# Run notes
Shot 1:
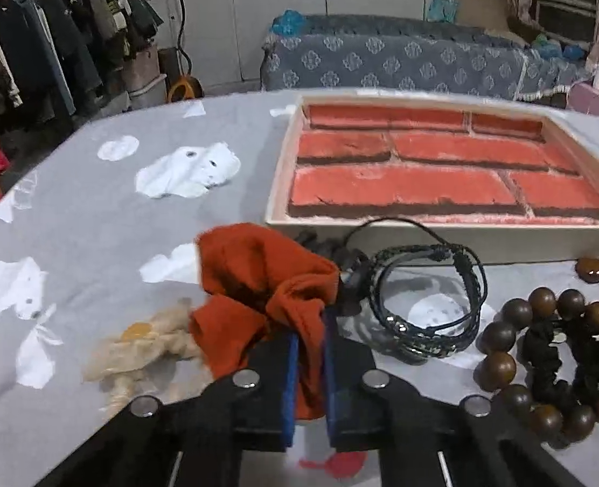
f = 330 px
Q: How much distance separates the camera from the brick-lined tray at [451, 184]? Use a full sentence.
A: The brick-lined tray at [451, 184] appears at a camera distance of 26.6 cm.
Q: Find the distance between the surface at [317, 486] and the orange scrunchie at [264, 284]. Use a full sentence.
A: The distance of the surface at [317, 486] from the orange scrunchie at [264, 284] is about 8.9 cm.
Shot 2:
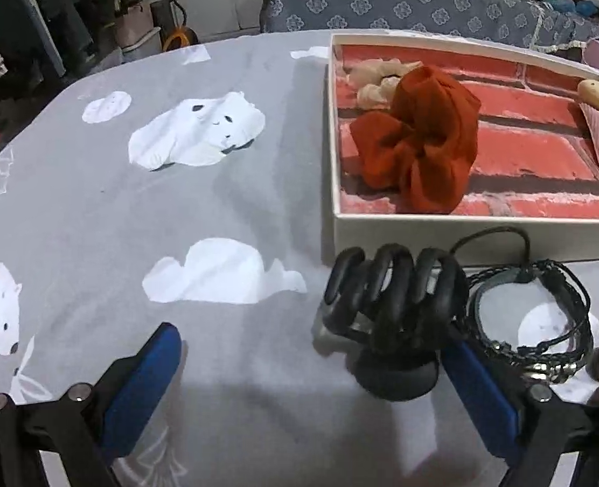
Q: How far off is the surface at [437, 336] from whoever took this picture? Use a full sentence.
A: The estimated depth of the surface at [437, 336] from the camera is 9.1 cm.
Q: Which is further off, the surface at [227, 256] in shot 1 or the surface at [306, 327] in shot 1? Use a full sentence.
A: Between the surface at [227, 256] in shot 1 and the surface at [306, 327] in shot 1, the greater distance from the camera belongs to the surface at [227, 256] in shot 1.
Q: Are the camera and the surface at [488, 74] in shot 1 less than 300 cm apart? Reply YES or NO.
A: YES
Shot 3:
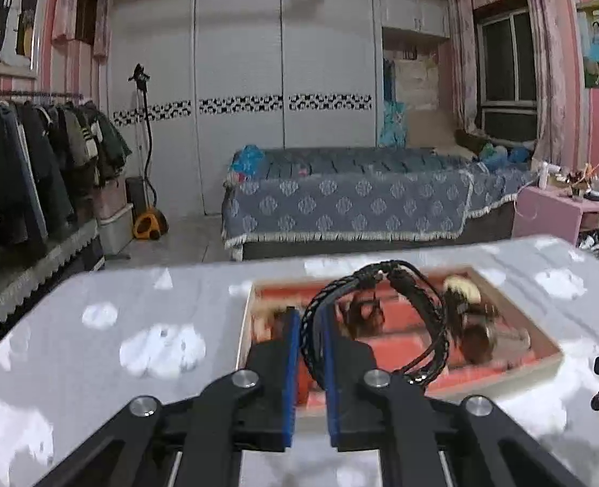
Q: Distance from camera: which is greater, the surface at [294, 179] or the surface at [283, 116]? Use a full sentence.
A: Between the surface at [294, 179] and the surface at [283, 116], the one lying at greater depth is the surface at [283, 116].
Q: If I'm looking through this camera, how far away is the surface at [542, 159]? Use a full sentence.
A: The z-distance from the camera to the surface at [542, 159] is 199.1 cm.
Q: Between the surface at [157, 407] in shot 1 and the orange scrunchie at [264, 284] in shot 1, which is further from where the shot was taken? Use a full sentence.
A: Between the orange scrunchie at [264, 284] in shot 1 and the surface at [157, 407] in shot 1, the more distant from the lens is the orange scrunchie at [264, 284] in shot 1.
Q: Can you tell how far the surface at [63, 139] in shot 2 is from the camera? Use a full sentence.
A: The distance from the camera to the surface at [63, 139] in shot 2 comes out to 24.8 cm.
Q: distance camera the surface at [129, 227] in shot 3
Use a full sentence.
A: The distance from the camera to the surface at [129, 227] in shot 3 is 284.2 cm.
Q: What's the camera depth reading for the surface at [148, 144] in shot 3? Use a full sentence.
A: The surface at [148, 144] in shot 3 appears at a camera distance of 313.3 cm.
